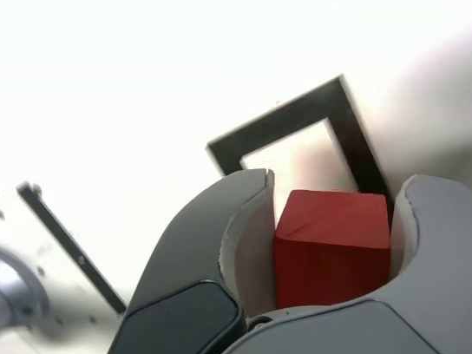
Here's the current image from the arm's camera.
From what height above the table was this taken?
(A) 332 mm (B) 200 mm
B
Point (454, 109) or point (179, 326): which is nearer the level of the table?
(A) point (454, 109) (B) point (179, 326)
A
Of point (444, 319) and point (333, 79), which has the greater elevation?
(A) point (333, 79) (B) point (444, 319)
B
